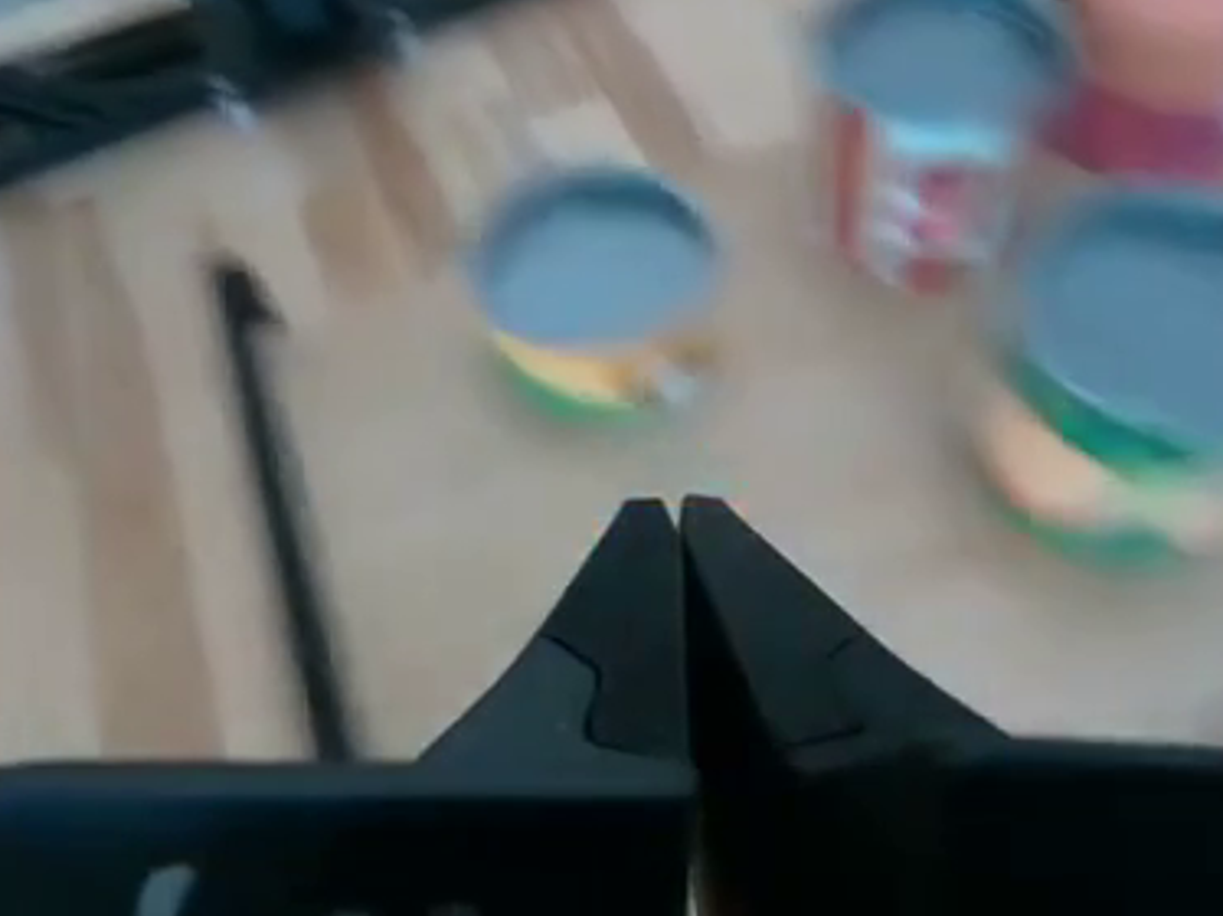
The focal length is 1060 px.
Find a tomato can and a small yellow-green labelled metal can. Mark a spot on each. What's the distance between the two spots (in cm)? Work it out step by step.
Tomato can: at (943, 47), depth ≈ 27.7 cm
Small yellow-green labelled metal can: at (1175, 318), depth ≈ 21.5 cm
Gap across the image ≈ 7.8 cm
Depth gap = 27.7 − 21.5 = 6.2 cm
Straight-line distance = √(gap across the image² + depth gap²) = √(7.8² + 6.2²) = 10.0 cm
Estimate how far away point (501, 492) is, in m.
0.280
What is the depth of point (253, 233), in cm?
56.3
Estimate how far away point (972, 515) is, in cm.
25.7
